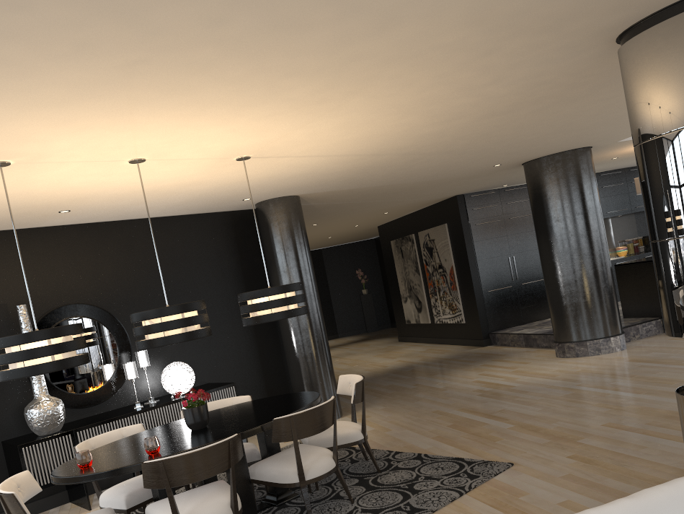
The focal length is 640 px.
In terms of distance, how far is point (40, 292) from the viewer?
247 inches

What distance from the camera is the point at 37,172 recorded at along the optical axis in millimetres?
4359

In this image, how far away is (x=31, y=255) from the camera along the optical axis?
247 inches

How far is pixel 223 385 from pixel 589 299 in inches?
195

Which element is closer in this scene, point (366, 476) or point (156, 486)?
point (156, 486)

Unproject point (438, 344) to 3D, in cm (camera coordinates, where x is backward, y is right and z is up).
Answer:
(-1285, 196, -178)

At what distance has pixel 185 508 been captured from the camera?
3.78 metres

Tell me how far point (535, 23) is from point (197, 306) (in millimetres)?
2721

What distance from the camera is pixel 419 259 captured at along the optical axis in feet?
43.1

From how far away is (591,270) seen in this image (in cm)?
849

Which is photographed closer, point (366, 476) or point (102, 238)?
point (366, 476)

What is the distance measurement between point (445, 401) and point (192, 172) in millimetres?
4032

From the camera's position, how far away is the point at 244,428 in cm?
420

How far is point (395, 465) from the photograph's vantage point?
522cm

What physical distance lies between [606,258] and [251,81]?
21.4 ft

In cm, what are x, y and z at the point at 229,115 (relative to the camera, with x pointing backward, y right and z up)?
(-398, -69, 86)

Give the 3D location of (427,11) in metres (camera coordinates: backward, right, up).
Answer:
(-3.01, 0.38, 1.11)

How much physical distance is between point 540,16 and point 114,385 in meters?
5.30

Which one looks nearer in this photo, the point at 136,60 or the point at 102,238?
the point at 136,60

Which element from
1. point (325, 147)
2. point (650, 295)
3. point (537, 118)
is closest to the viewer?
point (325, 147)

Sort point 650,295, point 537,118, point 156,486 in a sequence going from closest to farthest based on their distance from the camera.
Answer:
1. point 156,486
2. point 537,118
3. point 650,295

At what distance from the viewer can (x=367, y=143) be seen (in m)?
5.58

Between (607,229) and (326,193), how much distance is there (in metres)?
7.67
